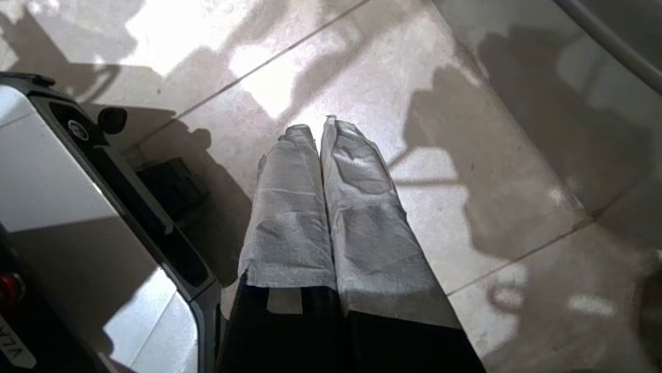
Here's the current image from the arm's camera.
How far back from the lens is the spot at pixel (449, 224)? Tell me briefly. Approximately 64.2 centimetres.
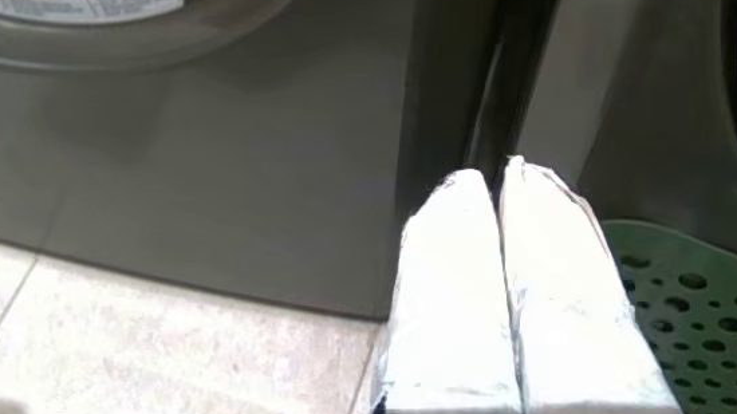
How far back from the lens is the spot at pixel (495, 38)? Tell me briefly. Approximately 53.1 centimetres.
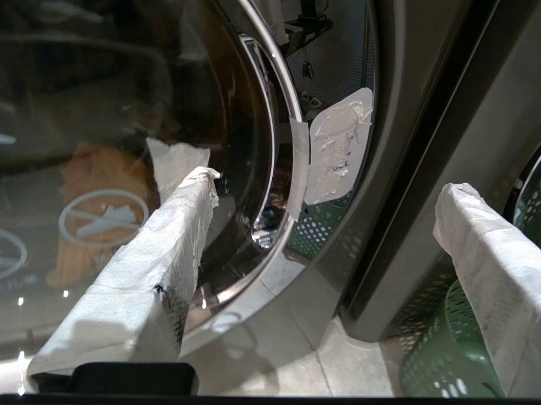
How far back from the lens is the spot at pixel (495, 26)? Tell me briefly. Approximately 23.8 centimetres.
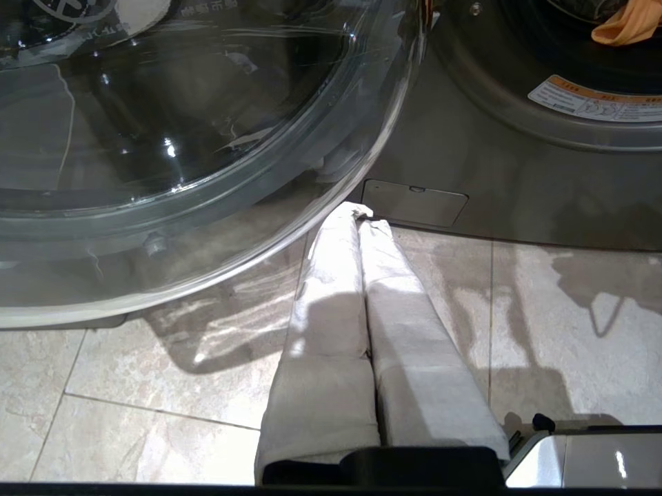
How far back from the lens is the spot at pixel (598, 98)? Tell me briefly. Approximately 54.7 centimetres.
